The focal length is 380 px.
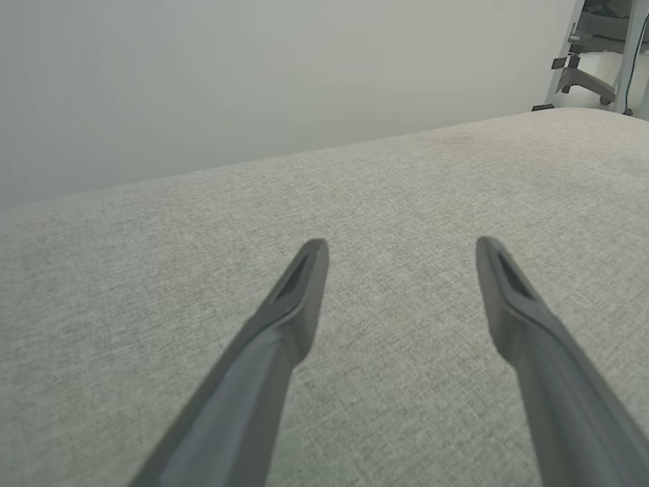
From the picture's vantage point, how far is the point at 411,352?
0.377ft

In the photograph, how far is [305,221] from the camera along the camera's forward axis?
0.569ft

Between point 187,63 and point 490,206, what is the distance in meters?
0.34

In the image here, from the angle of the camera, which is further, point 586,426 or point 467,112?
point 467,112

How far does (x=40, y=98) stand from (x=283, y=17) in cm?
24.2

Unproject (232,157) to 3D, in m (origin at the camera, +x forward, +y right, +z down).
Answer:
(0.469, -0.110, -0.105)

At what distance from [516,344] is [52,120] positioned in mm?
448

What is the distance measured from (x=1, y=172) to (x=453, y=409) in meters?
0.46

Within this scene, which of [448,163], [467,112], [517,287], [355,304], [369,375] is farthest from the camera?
[467,112]

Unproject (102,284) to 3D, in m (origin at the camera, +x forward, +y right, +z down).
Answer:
(0.138, -0.074, 0.013)

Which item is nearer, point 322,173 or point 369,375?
point 369,375

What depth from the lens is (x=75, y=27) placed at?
344 mm

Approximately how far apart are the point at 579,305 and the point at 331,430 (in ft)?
0.35

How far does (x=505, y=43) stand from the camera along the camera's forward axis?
536mm

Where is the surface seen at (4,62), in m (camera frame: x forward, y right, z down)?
(0.342, -0.272, -0.154)

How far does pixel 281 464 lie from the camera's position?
3.55 inches

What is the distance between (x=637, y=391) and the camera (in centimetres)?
10.3

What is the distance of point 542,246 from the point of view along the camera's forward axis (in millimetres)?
163

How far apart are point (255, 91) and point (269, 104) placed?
0.071 feet

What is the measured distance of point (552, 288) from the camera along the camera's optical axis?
14.0cm

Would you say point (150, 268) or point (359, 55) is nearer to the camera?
point (150, 268)

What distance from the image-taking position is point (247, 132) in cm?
45.9

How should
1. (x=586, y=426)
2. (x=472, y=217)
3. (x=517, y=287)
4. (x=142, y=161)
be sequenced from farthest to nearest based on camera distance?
(x=142, y=161) → (x=472, y=217) → (x=517, y=287) → (x=586, y=426)
